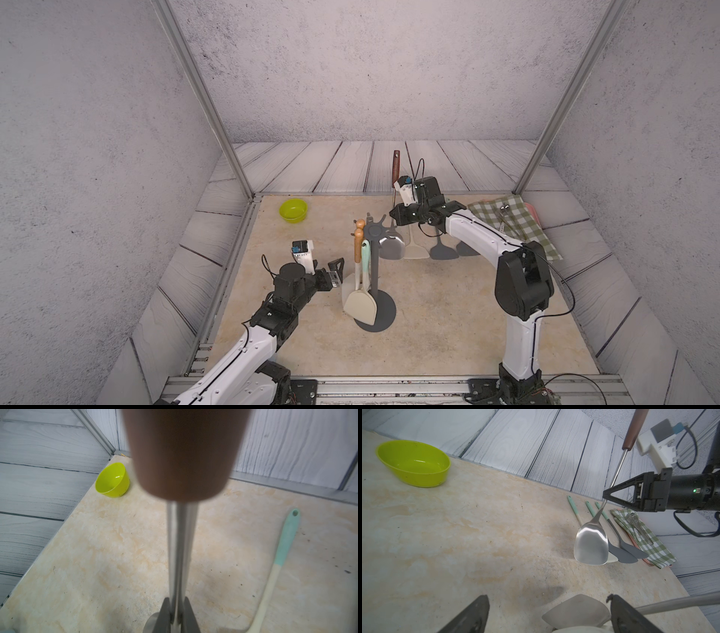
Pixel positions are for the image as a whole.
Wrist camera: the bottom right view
Query: how far forward along the gripper's axis is the steel spatula at (590, 544) relative to the finger tips
Result: 6.7 inches
Query: Is the steel spatula at (590, 544) positioned to the left or right of the gripper in this frame?
Result: right
